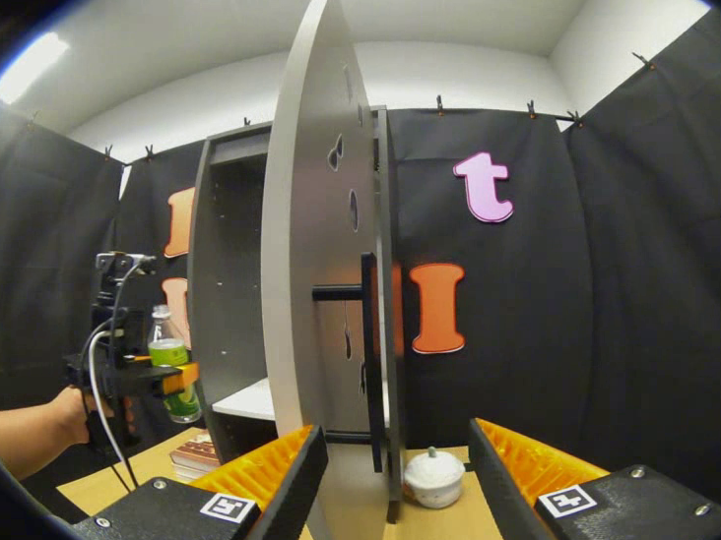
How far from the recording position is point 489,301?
923mm

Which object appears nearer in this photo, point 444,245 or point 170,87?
point 444,245

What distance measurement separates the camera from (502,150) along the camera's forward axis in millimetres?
977

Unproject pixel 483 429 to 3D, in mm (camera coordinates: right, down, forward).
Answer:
(56, 86, 122)

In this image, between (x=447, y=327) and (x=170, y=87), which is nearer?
(x=447, y=327)

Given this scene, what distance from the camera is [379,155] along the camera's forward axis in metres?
0.523

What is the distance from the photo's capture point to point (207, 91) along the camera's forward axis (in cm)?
132.7

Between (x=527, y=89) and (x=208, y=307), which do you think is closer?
(x=208, y=307)

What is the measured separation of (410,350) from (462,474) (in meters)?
0.472

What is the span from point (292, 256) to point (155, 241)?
1256 mm

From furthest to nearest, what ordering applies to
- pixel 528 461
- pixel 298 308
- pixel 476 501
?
pixel 476 501 → pixel 298 308 → pixel 528 461

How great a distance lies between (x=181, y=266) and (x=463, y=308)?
3.367 ft

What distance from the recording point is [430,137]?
3.340 ft

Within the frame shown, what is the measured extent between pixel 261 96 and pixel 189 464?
171.2cm

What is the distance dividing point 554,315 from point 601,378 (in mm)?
333

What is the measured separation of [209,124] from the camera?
127.7 cm

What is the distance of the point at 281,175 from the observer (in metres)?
0.163

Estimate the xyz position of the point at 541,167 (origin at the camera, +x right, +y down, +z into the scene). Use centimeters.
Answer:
(64.3, -43.4, 94.9)

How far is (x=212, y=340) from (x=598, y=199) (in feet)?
4.204

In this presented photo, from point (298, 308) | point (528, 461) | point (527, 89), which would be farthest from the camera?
point (527, 89)

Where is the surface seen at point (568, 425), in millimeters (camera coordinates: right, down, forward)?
(743, 640, 820)

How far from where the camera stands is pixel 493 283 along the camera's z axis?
3.040 feet

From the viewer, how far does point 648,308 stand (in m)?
0.638
